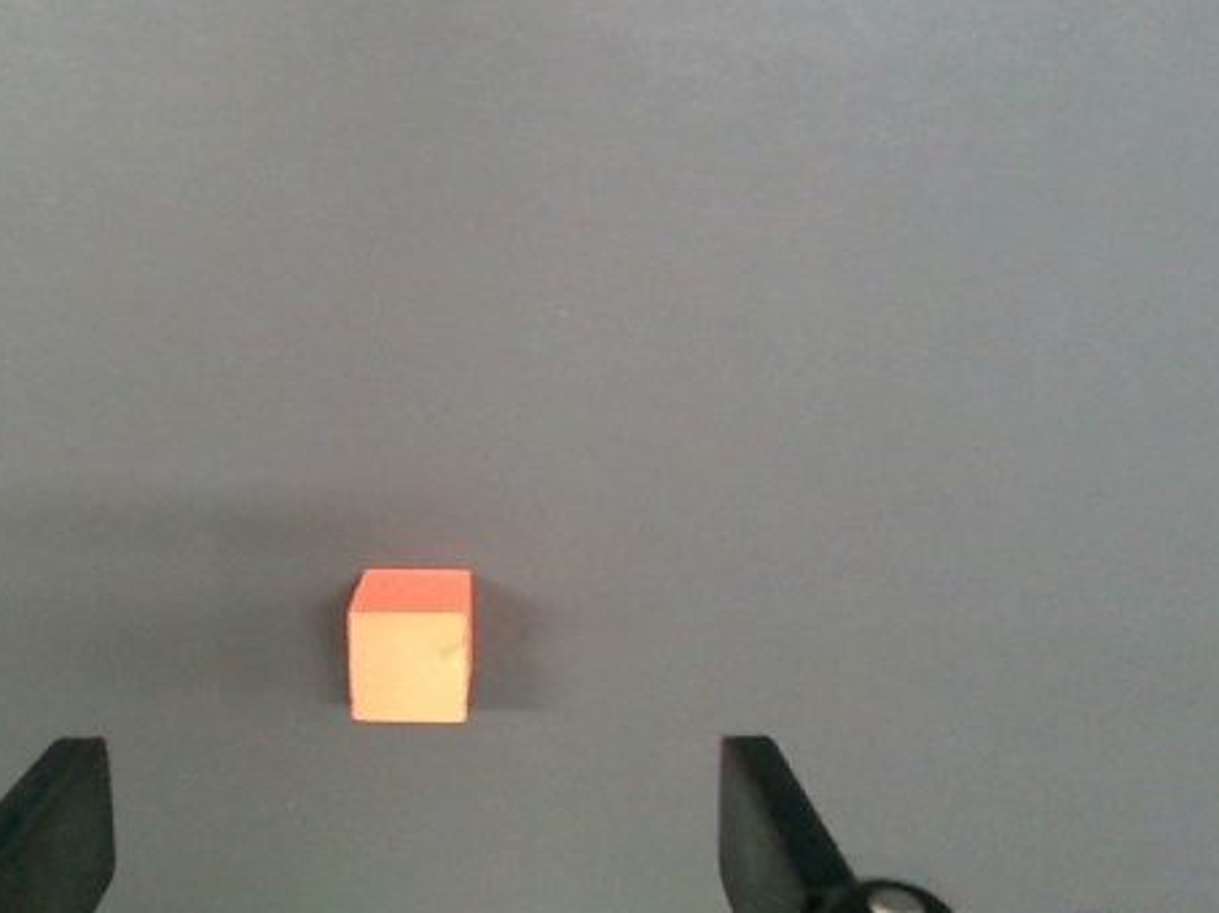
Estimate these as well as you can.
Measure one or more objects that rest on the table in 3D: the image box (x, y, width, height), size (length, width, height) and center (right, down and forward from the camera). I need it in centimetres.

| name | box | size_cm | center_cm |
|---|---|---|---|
| orange cube | [346, 569, 127, 153] | [6.9, 6.0, 5.4] | [-10.7, 10.0, 56.6] |

